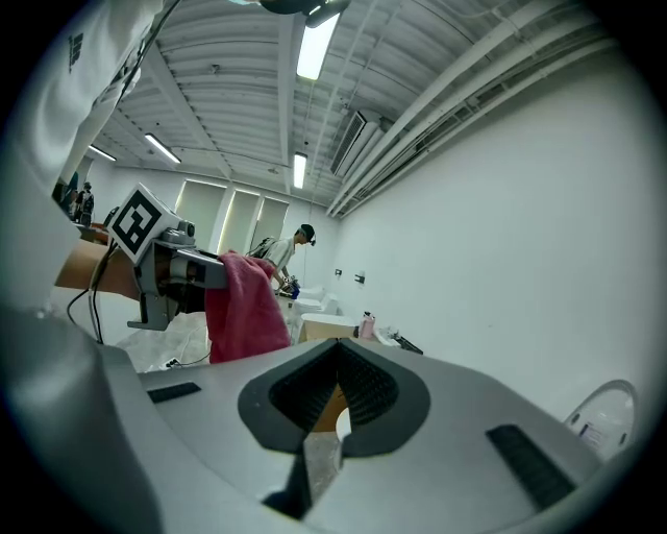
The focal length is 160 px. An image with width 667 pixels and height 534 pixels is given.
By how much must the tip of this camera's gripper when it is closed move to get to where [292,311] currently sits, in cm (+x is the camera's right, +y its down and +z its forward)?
(-75.9, 80.2, 253.5)

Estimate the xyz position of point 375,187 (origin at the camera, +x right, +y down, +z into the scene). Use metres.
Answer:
(0.663, -1.257, 2.425)

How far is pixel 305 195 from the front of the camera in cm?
409.9

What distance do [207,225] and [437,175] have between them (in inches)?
198.89

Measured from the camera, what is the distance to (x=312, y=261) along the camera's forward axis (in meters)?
4.26

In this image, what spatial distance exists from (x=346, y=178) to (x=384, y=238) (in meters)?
1.29

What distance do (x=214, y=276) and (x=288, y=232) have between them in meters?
4.29

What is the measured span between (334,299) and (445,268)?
1983 millimetres

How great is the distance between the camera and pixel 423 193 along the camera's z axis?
139.6cm

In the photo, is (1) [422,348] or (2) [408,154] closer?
(1) [422,348]

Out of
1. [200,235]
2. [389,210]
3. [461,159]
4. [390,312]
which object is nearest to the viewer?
[461,159]

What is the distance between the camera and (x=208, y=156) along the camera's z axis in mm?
2741

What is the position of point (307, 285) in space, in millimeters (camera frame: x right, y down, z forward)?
(-759, 613, 4208)

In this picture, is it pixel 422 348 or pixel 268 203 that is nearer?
pixel 422 348

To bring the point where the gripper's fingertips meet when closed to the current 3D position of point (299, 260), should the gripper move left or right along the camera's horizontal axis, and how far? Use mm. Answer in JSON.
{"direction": "left", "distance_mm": 978}

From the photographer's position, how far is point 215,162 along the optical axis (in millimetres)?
2722

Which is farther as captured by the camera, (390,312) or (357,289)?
(357,289)

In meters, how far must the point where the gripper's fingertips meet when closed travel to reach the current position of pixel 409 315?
1.36

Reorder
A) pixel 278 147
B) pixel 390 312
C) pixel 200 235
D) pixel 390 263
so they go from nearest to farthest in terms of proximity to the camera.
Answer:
pixel 390 312 → pixel 390 263 → pixel 278 147 → pixel 200 235

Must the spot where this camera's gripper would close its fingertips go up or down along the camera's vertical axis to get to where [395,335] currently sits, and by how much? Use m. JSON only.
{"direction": "down", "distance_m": 0.576}

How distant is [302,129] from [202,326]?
9.952 ft

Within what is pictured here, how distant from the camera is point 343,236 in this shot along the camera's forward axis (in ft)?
12.70

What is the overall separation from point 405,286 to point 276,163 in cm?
324.2

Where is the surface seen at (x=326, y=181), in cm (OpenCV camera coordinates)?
(-20.5, -181.9, 330.4)

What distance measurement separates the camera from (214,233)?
11.931 ft

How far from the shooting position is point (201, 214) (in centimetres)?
350.5

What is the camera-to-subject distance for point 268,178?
3.76 m
